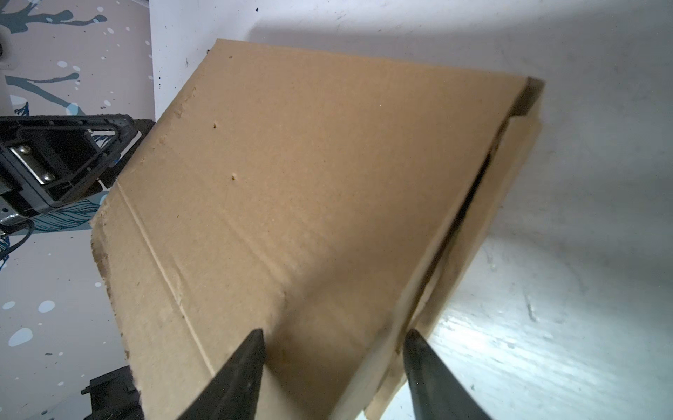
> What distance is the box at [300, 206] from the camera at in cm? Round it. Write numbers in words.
eleven centimetres
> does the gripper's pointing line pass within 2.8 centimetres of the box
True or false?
false
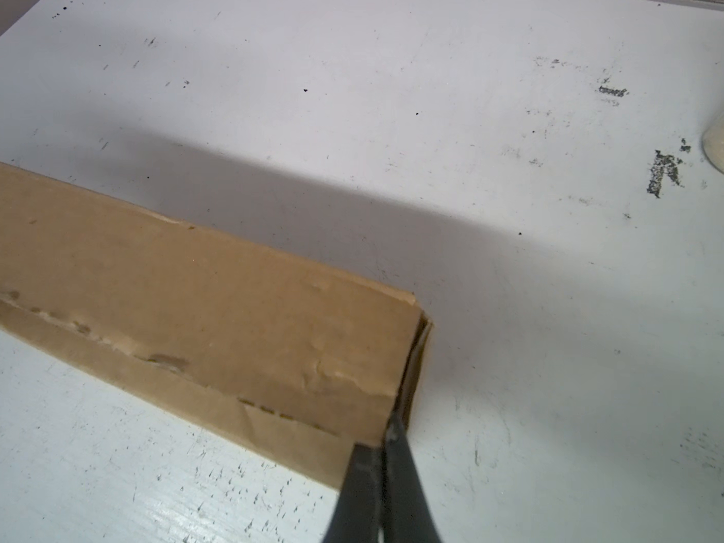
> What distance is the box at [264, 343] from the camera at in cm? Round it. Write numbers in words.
ten centimetres
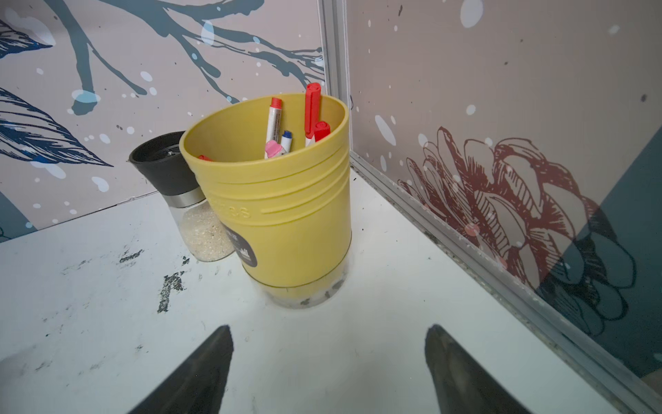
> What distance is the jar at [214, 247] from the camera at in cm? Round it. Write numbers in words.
twenty-six centimetres
